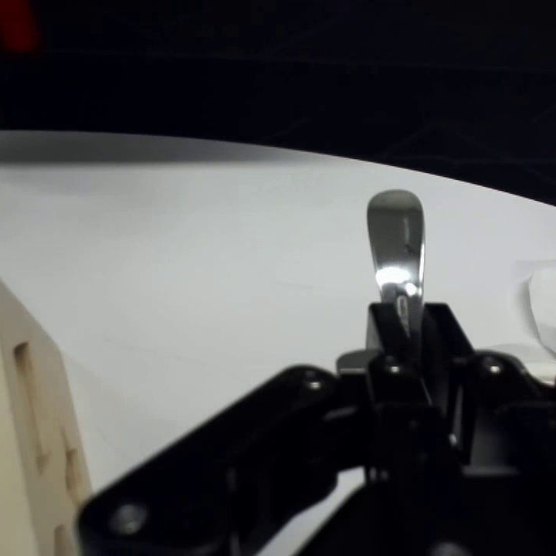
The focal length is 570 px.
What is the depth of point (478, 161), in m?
1.340
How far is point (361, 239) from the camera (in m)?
0.344
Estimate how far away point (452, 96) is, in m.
1.397
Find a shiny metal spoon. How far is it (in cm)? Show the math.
Location: (394, 213)
Opposite edges: (375, 274), (422, 272)
Span in the image = sqrt((422 - 375)^2 + (274 - 272)^2) = 47 px
Actual span ≈ 1.5 cm
Distance = focal length * actual span / span in the image = 570 * 1.5 / 47 = 18.2 cm
